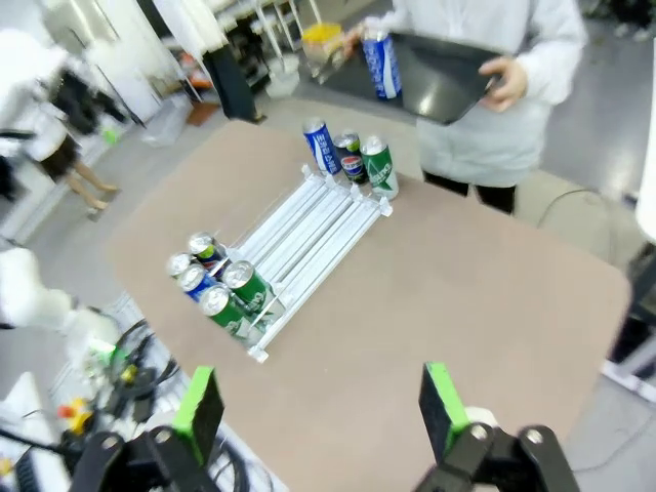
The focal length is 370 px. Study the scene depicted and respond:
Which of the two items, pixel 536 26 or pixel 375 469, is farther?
pixel 536 26

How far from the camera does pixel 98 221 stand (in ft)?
9.18

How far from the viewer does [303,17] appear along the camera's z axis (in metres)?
3.50

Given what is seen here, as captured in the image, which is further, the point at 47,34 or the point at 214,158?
the point at 47,34

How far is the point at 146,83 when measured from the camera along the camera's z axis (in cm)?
336.2

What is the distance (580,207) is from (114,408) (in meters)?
2.05

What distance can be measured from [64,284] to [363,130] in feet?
8.56

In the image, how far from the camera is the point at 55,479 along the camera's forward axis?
626 millimetres

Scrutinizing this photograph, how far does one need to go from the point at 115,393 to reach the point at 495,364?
2.927 feet

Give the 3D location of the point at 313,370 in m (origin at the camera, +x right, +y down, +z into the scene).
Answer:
(-0.025, 0.190, 0.584)

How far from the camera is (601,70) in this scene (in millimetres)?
2036

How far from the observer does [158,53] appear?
3549mm

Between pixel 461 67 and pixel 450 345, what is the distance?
18.84 inches

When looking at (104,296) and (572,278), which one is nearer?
(572,278)

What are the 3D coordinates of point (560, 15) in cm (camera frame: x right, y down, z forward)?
(40.2, -41.2, 45.9)

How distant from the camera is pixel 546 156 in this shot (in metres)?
1.77

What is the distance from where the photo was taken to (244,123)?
43.22 inches
